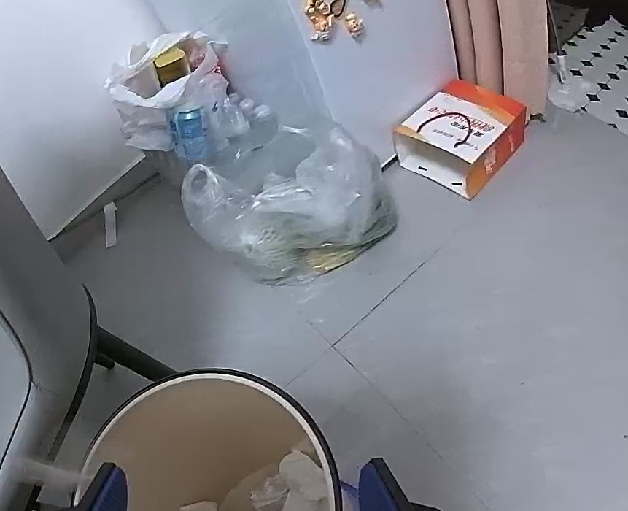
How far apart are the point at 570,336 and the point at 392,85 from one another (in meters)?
0.601

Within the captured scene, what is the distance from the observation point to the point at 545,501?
552mm

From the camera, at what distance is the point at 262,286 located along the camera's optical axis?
0.925 meters

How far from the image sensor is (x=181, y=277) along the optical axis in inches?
39.41

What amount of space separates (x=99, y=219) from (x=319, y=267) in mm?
727

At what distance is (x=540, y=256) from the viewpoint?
81.1cm

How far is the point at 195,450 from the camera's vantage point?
16.85 inches

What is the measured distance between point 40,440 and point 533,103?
3.807 feet

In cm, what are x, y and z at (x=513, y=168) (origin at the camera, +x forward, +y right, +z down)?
(96.1, 46.3, -21.8)

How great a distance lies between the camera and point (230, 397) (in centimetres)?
36.8

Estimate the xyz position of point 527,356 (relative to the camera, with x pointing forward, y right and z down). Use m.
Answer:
(0.702, 0.375, 0.154)

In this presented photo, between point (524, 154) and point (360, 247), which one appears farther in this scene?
point (524, 154)

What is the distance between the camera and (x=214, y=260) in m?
1.005

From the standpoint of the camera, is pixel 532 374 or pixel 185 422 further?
pixel 532 374

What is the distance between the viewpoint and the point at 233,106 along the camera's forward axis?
3.030 ft

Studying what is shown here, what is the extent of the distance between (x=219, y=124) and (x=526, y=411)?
2.541 feet

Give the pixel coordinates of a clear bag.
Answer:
(299, 215)

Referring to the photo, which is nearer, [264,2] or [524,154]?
[264,2]

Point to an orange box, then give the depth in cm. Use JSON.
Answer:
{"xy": [463, 139], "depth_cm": 89.7}
